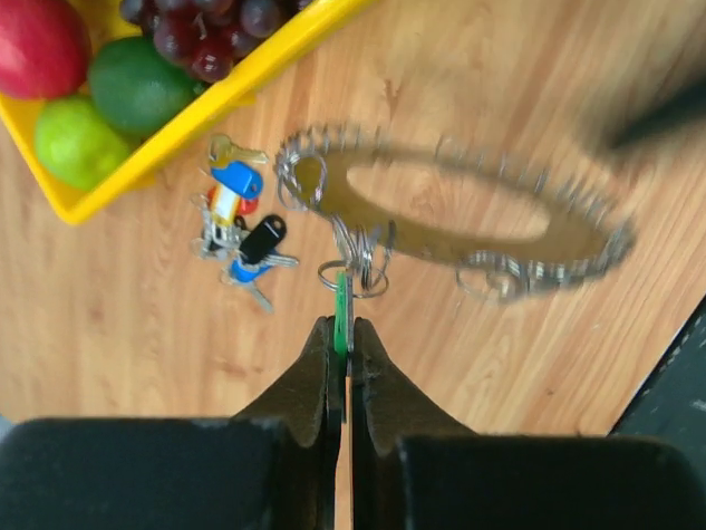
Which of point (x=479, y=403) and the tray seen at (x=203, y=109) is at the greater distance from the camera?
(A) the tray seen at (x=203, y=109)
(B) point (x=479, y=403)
(B) point (x=479, y=403)

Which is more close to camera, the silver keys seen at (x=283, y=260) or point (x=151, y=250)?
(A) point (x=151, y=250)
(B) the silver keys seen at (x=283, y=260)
(B) the silver keys seen at (x=283, y=260)

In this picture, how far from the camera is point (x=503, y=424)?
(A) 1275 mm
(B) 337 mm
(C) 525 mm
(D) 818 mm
(B) 337 mm

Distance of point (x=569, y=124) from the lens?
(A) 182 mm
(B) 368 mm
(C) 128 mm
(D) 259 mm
(D) 259 mm

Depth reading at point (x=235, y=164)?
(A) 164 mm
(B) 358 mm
(B) 358 mm

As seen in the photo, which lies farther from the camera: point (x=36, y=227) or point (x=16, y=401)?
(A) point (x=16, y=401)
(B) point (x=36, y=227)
(A) point (x=16, y=401)

